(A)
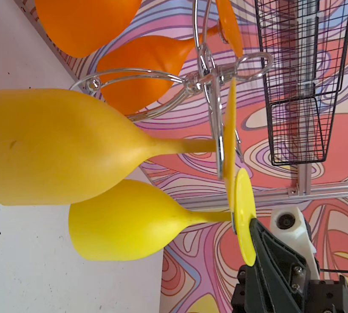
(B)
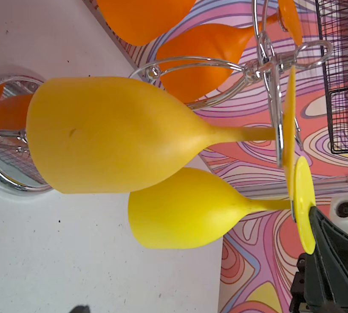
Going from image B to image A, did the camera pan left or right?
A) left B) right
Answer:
B
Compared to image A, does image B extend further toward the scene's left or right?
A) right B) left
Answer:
B
